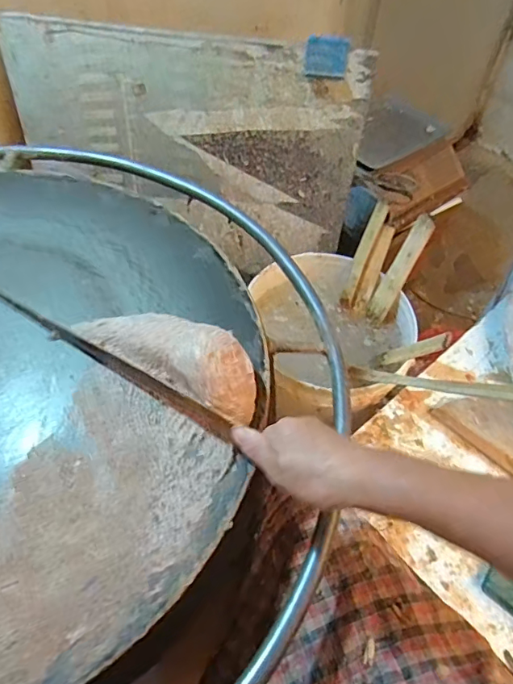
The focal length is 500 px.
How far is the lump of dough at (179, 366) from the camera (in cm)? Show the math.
Endpoints: (74, 325), (250, 424)
True size ~ 19.9 cm
Size in pixels = sqrt((250 - 74)**2 + (424 - 325)**2) = 202 px
Depth = focal length * true size / size in pixels = 500 * 19.9 / 202 = 49.3 cm
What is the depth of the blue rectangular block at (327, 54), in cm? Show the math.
Endpoints: (304, 56), (348, 56)
True size ~ 7.0 cm
Size in pixels = 348 - 304 = 44 px
Depth = focal length * true size / size in pixels = 500 * 7.0 / 44 = 79.5 cm
